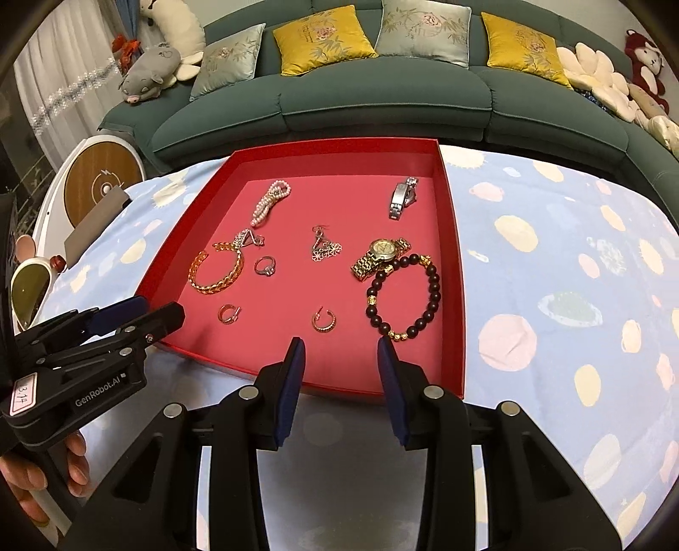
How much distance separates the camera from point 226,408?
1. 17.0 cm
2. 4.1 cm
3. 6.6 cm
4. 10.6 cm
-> 3
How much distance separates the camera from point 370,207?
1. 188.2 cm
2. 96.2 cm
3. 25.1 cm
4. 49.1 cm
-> 3
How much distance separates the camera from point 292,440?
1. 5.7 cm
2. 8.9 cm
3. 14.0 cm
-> 3
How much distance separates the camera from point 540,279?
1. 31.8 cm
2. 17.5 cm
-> 2
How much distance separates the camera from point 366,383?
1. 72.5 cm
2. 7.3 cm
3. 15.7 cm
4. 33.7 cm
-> 3
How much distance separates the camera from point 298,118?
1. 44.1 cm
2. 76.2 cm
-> 2
